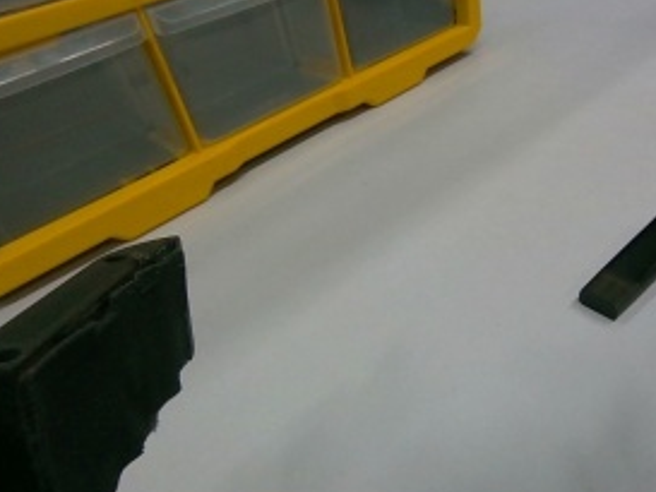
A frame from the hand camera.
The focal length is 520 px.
### Find the yellow drawer organizer. Give the pixel, then the depth in cm.
column 186, row 178, 31.2 centimeters

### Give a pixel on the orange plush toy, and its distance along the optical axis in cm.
can't see any orange plush toy

